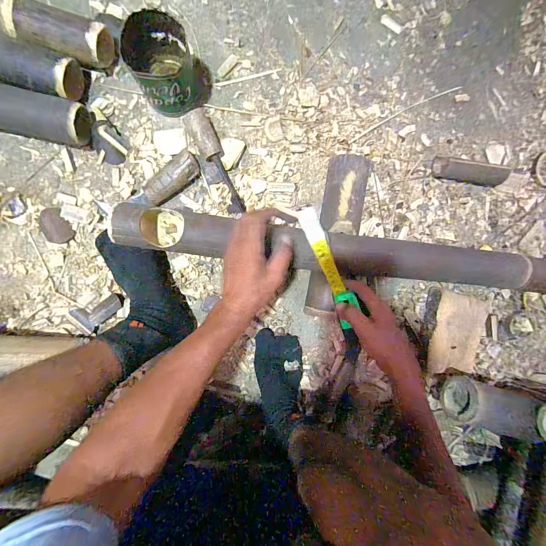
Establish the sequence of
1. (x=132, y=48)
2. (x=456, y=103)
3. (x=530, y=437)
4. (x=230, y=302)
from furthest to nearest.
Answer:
1. (x=456, y=103)
2. (x=530, y=437)
3. (x=132, y=48)
4. (x=230, y=302)

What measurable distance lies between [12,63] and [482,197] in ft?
2.90

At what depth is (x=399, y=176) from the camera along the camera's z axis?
0.60 metres

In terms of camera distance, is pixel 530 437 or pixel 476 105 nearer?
pixel 530 437

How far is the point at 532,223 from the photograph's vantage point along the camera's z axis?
630 millimetres

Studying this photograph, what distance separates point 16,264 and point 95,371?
0.31 metres

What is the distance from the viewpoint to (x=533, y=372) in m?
0.65

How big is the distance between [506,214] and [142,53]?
74.8 centimetres

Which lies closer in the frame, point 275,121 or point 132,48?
point 132,48

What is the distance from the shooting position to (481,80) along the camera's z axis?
0.61 meters

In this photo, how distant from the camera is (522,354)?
0.65m

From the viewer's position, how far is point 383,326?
607 millimetres

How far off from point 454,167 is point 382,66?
0.24 m

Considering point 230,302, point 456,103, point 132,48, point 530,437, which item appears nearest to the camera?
point 230,302

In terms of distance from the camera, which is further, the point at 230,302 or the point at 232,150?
the point at 232,150

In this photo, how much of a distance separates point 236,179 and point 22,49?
37.9 centimetres

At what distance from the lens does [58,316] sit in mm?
554

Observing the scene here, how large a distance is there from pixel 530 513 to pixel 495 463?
0.08 m

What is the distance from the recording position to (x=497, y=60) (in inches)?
24.13

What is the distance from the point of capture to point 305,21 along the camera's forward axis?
1.836ft

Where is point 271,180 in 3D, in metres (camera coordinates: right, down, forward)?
(-0.002, -0.180, 0.574)

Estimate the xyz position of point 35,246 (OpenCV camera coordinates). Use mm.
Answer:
(-438, -49, 546)

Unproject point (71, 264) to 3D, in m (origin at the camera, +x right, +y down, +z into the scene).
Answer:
(-0.378, -0.016, 0.555)
